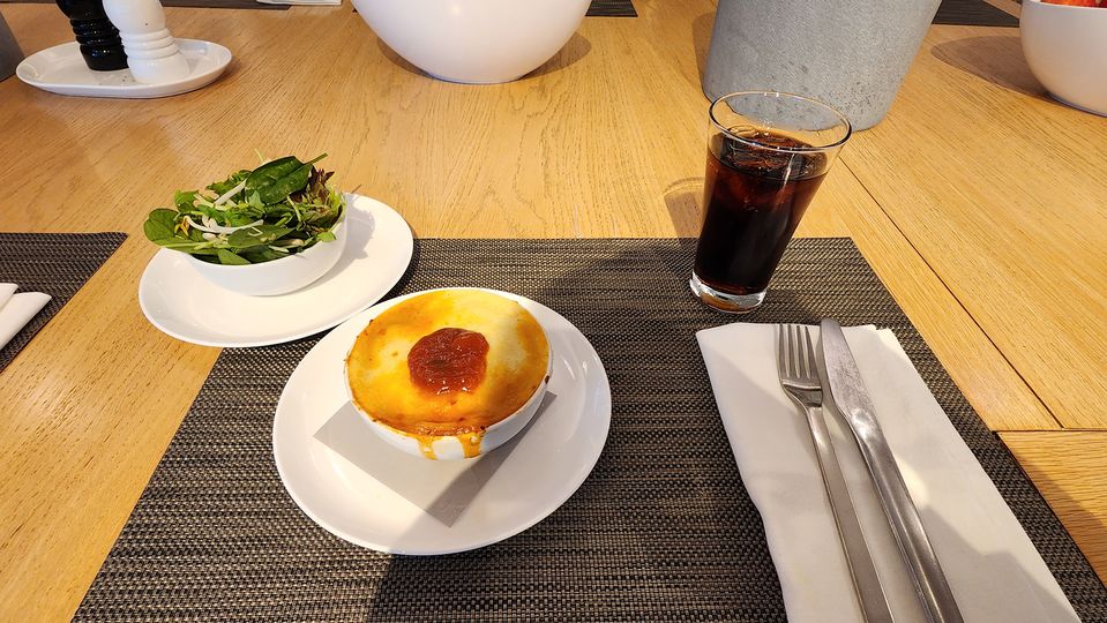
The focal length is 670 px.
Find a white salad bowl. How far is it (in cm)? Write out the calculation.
Position in the image: (277, 269)
Endpoints: (209, 280), (341, 254)
Size in pixels = sqrt((341 - 209)^2 + (280 - 254)^2) = 135 px
Actual size ≈ 9.1 cm
Depth = focal length * actual size / size in pixels = 670 * 9.1 / 135 = 45.2 cm
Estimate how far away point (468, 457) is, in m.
0.351
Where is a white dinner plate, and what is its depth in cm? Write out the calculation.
Position in the image: (425, 486)
Endpoints: (277, 470), (605, 437)
Size in pixels = sqrt((605 - 277)^2 + (470 - 437)^2) = 330 px
Actual size ≈ 17.4 cm
Depth = focal length * actual size / size in pixels = 670 * 17.4 / 330 = 35.3 cm
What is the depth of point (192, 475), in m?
0.366
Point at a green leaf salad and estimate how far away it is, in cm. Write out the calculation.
Position in the image: (252, 214)
Endpoints: (148, 234), (342, 197)
Size in pixels = sqrt((342 - 148)^2 + (234 - 197)^2) = 197 px
Actual size ≈ 13.7 cm
Depth = focal length * actual size / size in pixels = 670 * 13.7 / 197 = 46.6 cm
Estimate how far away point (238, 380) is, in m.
0.419
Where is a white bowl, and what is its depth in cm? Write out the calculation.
Position in the image: (454, 441)
Endpoints: (380, 436), (548, 383)
Size in pixels = sqrt((548 - 380)^2 + (436 - 383)^2) = 176 px
Actual size ≈ 9.2 cm
Depth = focal length * actual size / size in pixels = 670 * 9.2 / 176 = 35.0 cm
